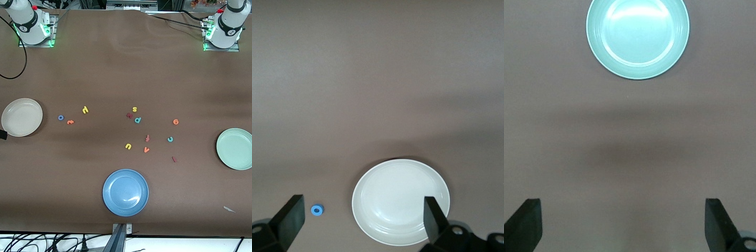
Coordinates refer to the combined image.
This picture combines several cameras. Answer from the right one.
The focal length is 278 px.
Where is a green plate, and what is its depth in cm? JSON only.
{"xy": [638, 25], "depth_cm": 54.4}
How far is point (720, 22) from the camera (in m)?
0.553
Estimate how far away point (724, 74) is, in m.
0.573
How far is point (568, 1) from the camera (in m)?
0.540
